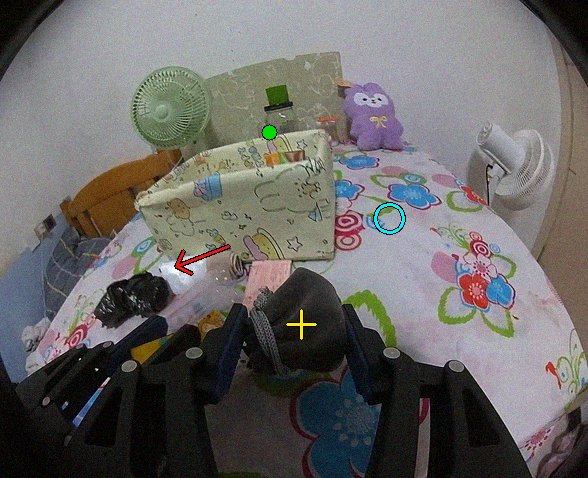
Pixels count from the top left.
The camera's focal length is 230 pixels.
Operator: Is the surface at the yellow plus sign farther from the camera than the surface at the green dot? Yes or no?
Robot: no
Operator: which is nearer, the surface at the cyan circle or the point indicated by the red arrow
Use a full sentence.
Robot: Checking the surface at the cyan circle against the point indicated by the red arrow, the one with less depth is the point indicated by the red arrow.
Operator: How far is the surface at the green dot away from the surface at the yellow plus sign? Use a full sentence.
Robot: Measured point to point, the surface at the green dot and the surface at the yellow plus sign are 20.3in apart.
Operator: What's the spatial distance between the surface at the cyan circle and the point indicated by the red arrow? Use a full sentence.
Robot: A straight line from the surface at the cyan circle to the point indicated by the red arrow would be 9.8in long.
